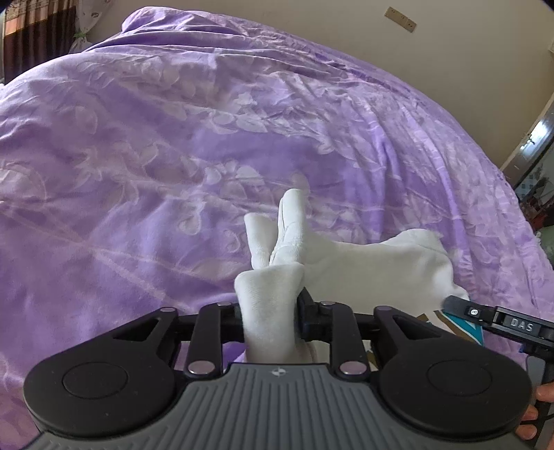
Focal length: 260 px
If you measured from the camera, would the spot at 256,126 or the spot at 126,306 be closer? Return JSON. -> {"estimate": "spot at 126,306"}
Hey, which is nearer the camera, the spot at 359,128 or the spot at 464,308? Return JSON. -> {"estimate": "spot at 464,308"}
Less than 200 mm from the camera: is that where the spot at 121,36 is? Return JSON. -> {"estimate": false}
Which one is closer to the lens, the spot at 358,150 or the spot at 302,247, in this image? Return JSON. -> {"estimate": "spot at 302,247"}
